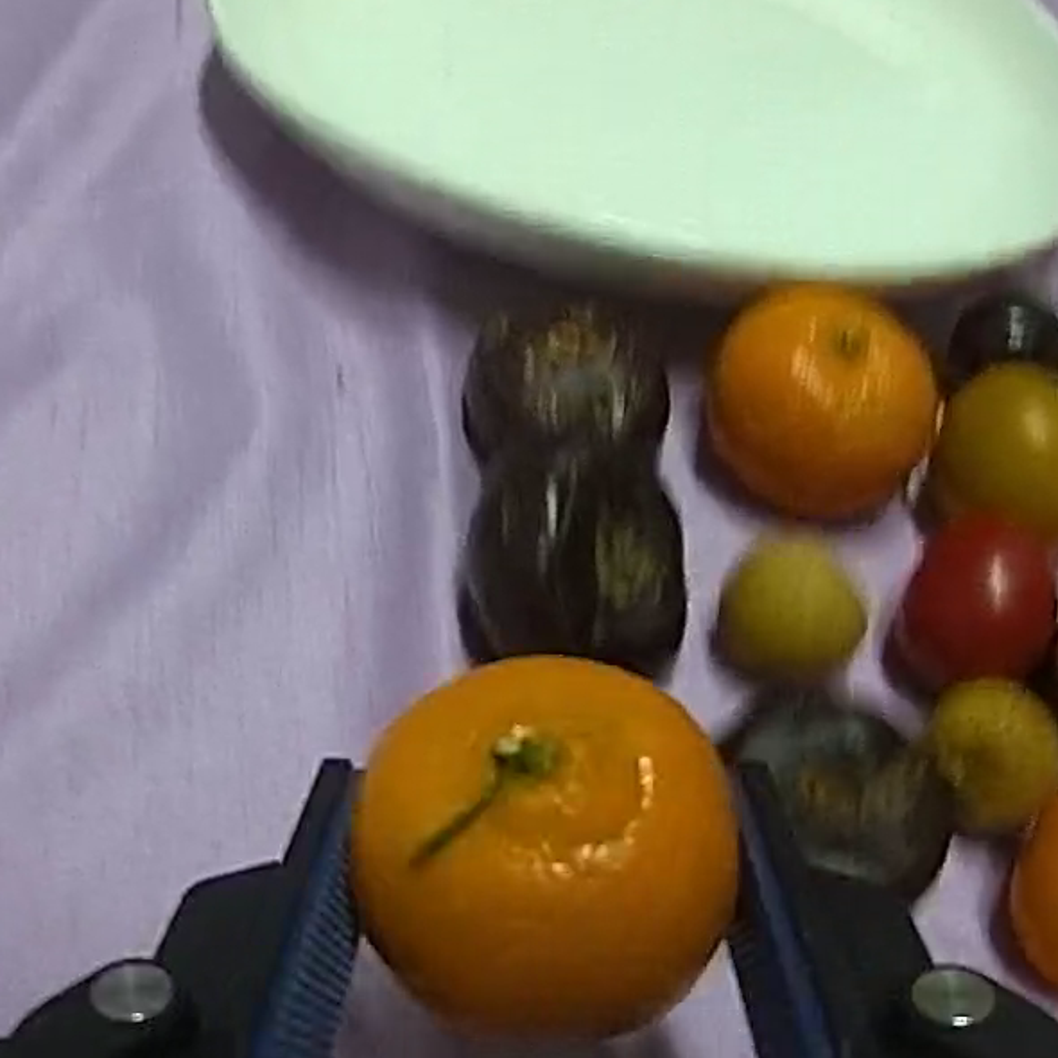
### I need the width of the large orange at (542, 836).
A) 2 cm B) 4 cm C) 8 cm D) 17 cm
B

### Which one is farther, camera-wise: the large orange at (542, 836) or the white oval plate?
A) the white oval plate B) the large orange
A

